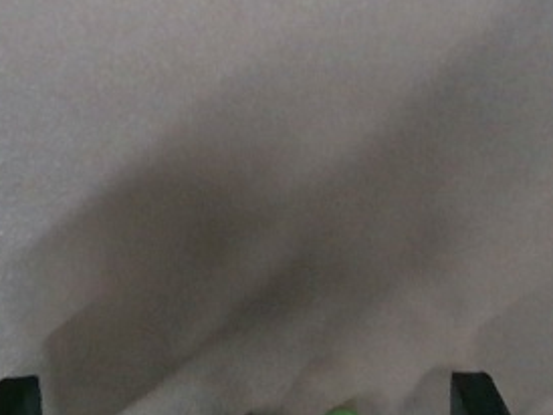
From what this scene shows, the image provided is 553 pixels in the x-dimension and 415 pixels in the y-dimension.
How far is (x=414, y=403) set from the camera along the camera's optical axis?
6.40 inches

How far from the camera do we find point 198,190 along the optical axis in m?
0.150

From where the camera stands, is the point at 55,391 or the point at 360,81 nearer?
the point at 360,81

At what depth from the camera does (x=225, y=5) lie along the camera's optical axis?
13.9 cm

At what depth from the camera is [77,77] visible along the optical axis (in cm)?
14.4

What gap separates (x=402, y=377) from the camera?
0.161m

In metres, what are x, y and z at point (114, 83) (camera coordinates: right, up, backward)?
(-0.030, 0.023, -0.144)

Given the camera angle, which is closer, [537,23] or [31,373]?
[537,23]

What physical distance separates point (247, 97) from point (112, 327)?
53 millimetres

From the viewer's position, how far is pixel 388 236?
152 millimetres

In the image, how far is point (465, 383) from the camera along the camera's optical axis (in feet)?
0.482

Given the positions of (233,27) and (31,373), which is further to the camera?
(31,373)

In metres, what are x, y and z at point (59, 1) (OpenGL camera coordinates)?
(-0.040, 0.038, -0.140)

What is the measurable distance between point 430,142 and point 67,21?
2.79 inches

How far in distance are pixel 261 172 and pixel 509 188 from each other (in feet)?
0.155

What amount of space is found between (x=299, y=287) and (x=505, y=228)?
0.136ft

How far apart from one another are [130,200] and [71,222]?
12 mm

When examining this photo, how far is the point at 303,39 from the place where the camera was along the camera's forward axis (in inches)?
5.55

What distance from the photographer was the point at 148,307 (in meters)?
0.157

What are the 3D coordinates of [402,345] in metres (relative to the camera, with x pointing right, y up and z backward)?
(0.025, -0.027, -0.159)
